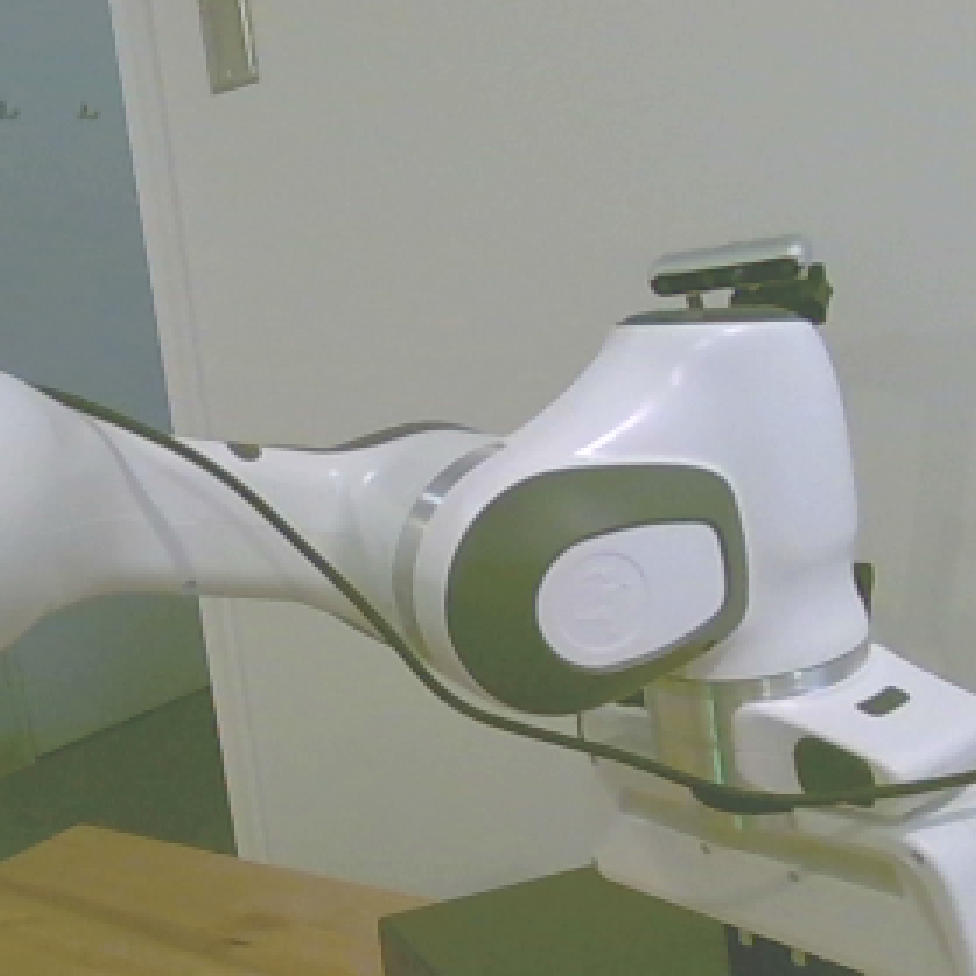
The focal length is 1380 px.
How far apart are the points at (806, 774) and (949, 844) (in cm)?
5.2
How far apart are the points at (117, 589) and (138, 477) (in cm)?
4.3
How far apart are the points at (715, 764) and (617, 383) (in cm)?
14.9
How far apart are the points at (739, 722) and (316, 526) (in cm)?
17.9
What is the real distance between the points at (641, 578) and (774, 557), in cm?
6.3
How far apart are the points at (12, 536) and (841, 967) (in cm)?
38.1
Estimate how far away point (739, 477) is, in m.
0.476
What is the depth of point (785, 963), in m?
0.570
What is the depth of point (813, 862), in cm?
52.9
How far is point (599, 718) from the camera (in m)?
0.627
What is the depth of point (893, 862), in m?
0.500
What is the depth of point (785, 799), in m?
0.527
